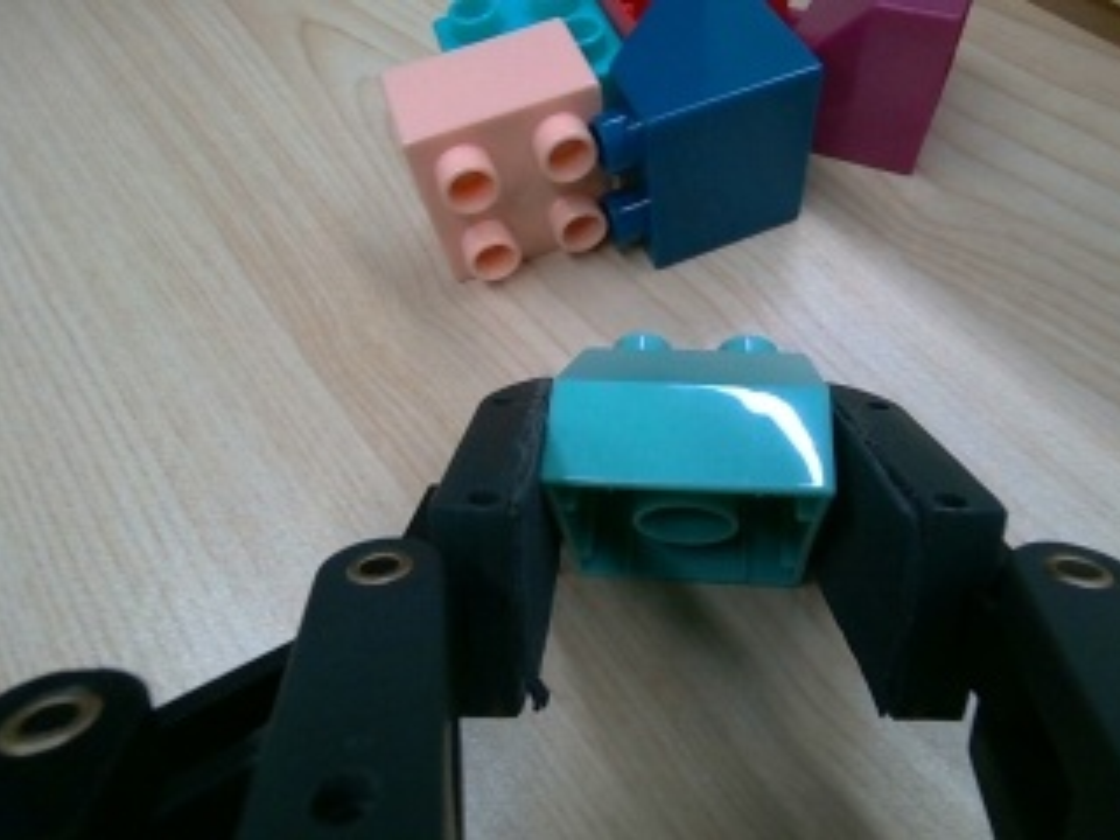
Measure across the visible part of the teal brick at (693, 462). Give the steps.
Physical size: about 3.1 cm
Edge pixels: (544, 462), (834, 462)
Size in the image = 834 - 544 = 290 px
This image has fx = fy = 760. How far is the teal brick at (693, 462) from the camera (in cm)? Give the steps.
Depth = focal length * physical size / size in the image = 760 * 3.1 / 290 = 8.1 cm
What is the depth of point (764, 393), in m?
0.082
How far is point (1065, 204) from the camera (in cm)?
13.6
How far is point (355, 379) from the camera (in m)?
0.130
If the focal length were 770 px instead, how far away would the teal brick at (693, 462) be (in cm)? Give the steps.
Depth = focal length * physical size / size in the image = 770 * 3.1 / 290 = 8.2 cm
